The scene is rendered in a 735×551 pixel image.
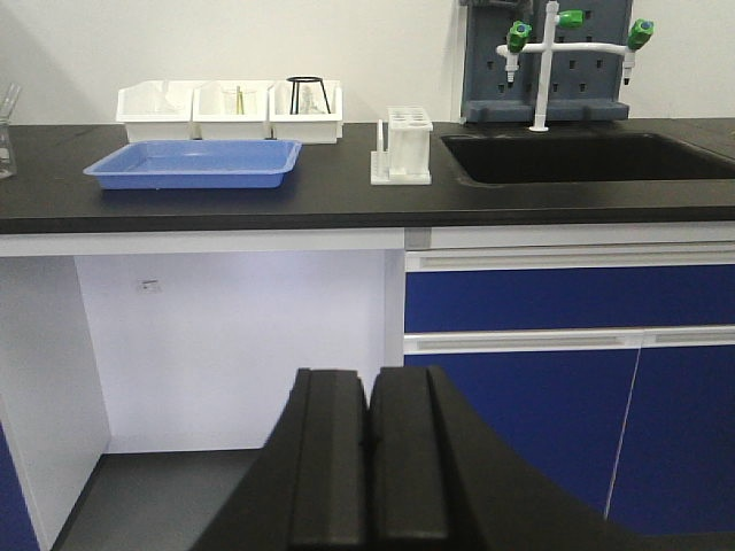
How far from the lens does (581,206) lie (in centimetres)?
82.5

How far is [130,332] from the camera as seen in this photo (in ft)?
4.22

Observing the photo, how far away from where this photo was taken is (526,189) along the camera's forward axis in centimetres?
89.8

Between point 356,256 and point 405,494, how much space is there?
1.16 metres

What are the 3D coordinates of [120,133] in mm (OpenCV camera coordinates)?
(-589, -300, 1353)

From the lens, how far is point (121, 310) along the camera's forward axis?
1.26 metres

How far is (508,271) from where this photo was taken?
87.2 cm

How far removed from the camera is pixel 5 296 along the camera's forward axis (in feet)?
3.17

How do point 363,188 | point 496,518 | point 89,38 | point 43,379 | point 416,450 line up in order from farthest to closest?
point 89,38 → point 43,379 → point 363,188 → point 416,450 → point 496,518

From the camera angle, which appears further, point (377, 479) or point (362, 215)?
point (362, 215)

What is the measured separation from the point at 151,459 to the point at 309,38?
43.56 inches

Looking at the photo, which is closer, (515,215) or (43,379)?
(515,215)

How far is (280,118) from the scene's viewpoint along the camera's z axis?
120.0cm

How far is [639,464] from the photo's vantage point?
1.02 meters

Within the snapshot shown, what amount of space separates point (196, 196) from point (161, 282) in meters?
0.43

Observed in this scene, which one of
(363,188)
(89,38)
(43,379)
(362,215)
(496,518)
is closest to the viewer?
(496,518)

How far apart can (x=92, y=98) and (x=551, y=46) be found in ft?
3.70

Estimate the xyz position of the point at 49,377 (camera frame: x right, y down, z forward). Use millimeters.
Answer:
(-624, 228, 1122)

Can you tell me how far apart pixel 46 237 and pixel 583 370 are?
84.8cm

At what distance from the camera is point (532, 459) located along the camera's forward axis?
1.00 metres

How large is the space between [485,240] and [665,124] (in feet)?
2.83

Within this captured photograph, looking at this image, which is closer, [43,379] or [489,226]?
[489,226]

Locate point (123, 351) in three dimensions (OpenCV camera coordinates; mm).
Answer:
(-559, 209, 1304)
